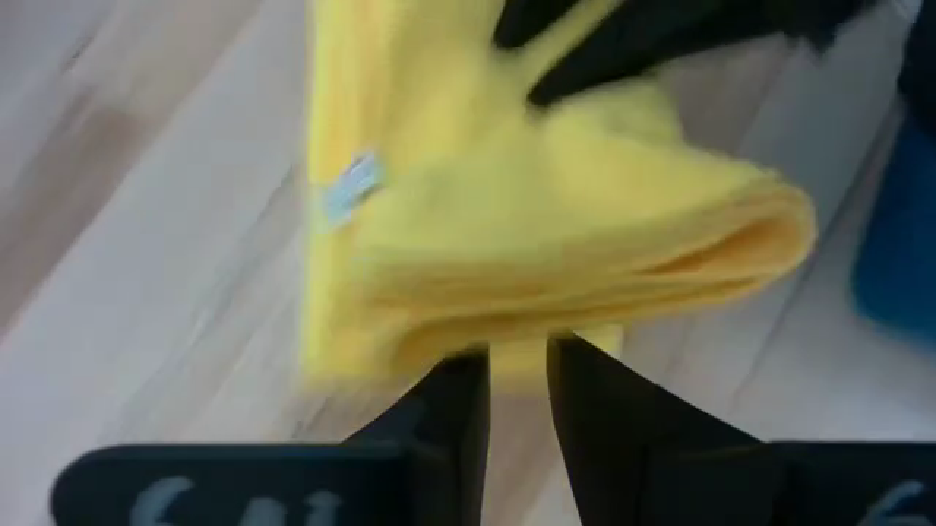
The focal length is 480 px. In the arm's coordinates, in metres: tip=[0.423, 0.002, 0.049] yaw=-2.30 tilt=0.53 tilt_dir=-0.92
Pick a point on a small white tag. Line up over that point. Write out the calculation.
Small white tag: pixel (345, 195)
Going straight down, the gripper lands at: (505, 350)
Error right in the picture ≈ -0.043 m
Error up in the picture ≈ 0.042 m
Picture right, in the arm's axes = (cos(yaw), sin(yaw)) = (cos(-2.30), sin(-2.30)) = (-0.666, -0.746)
Picture up, in the arm's axes = (-sin(yaw), cos(yaw)) = (0.746, -0.666)
Move = error right · picture right + error up · picture up = -0.043 · (-0.666, -0.746) + 0.042 · (0.746, -0.666) = (0.060, 0.004) m
Target = tip + move = (0.423, 0.002) + (0.060, 0.004) = (0.483, 0.006) m
Distance to move = √(0.060² + 0.004²) = 0.060 m
Lined up before moving (within 0.02 m)? 0.060 ≥ 0.02, so no
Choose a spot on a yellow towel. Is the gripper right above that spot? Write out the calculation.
Yellow towel: pixel (537, 221)
Going straight down, the gripper lands at: (505, 350)
Error right in the picture ≈ 0.007 m
Error up in the picture ≈ 0.031 m
Picture right, in the arm's axes = (cos(yaw), sin(yaw)) = (cos(-2.30), sin(-2.30)) = (-0.666, -0.746)
Picture up, in the arm's axes = (-sin(yaw), cos(yaw)) = (0.746, -0.666)
Move = error right · picture right + error up · picture up = 0.007 · (-0.666, -0.746) + 0.031 · (0.746, -0.666) = (0.018, -0.026) m
Target = tip + move = (0.423, 0.002) + (0.018, -0.026) = (0.441, -0.024) m
Distance to move = √(0.018² + (-0.026)²) = 0.032 m
Lined up (within 0.02 m)? 0.032 ≥ 0.02, so no
